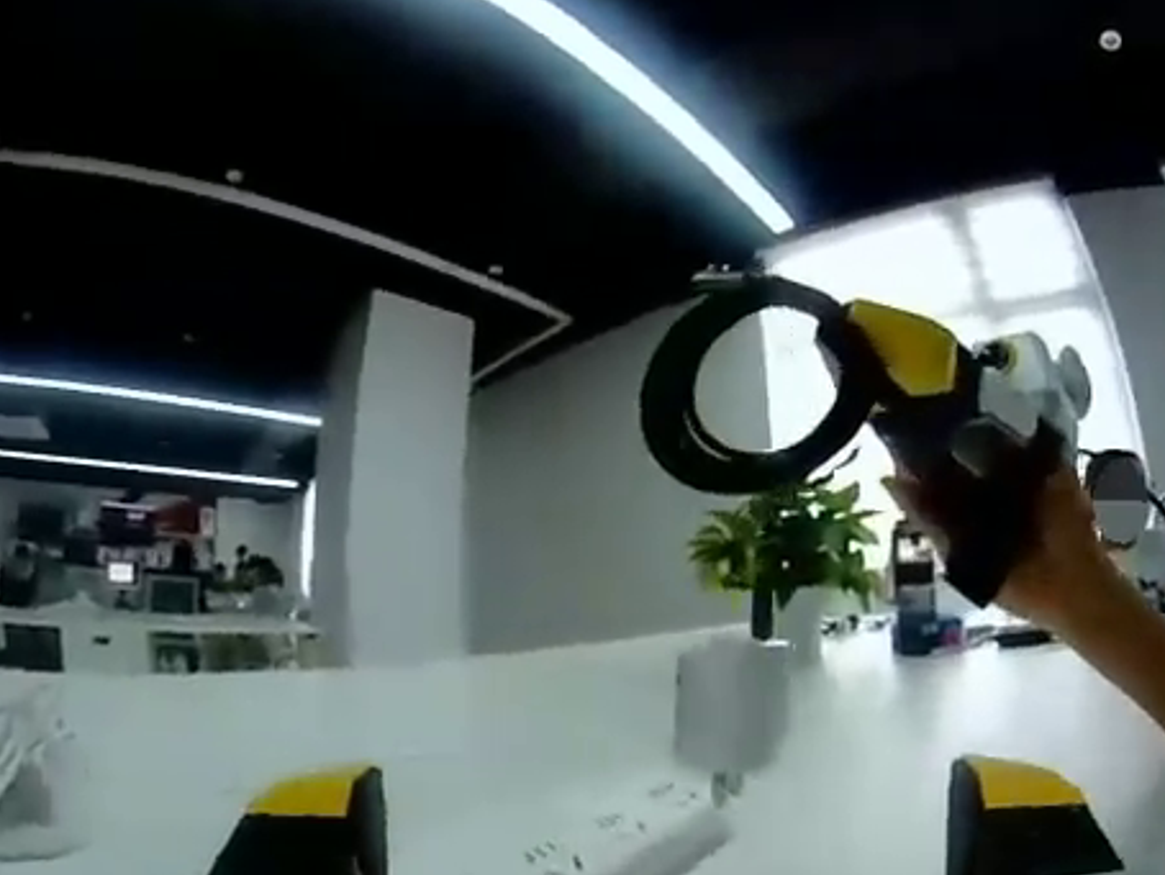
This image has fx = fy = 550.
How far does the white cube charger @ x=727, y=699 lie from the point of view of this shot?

It's roughly 17.4 cm from the lens.

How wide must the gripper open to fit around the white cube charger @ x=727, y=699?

Looks like 3.8 cm.

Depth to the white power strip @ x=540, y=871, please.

Roughly 18.4 cm.

